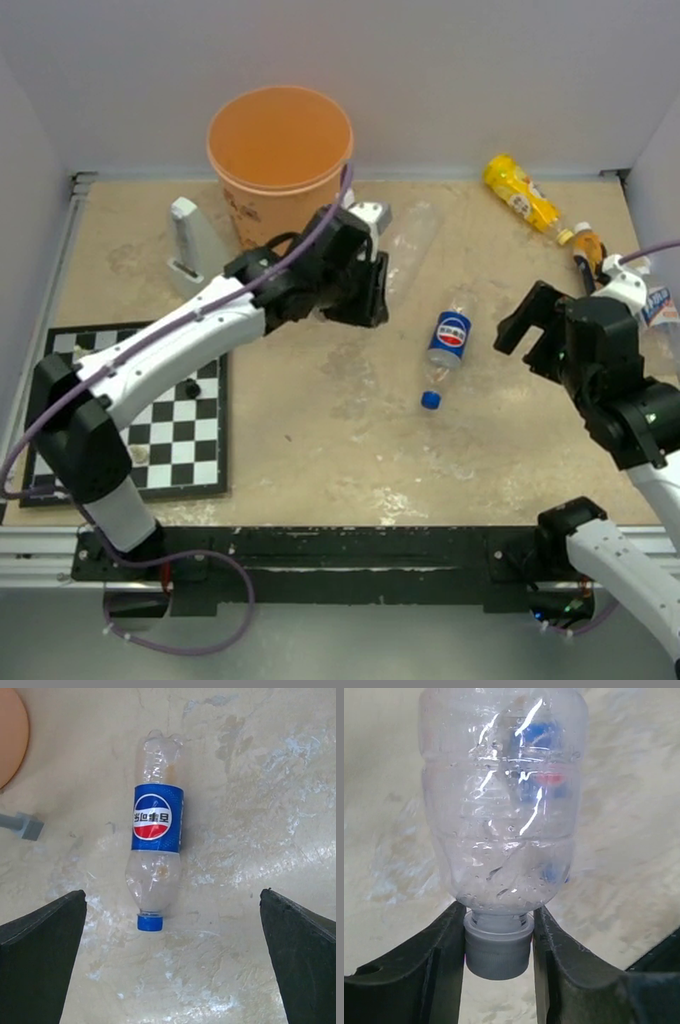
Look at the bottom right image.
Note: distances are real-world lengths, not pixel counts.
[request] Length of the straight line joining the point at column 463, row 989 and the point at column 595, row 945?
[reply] Approx. 18.3 cm
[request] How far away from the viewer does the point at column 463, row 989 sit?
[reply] Approx. 35.2 cm
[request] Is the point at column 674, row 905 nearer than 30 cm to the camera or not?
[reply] No
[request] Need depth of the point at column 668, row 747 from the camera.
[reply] Approx. 42.0 cm
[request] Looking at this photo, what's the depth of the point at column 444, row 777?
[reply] Approx. 10.0 cm
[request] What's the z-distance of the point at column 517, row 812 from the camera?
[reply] Approx. 10.0 cm
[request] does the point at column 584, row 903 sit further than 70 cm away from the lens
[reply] No
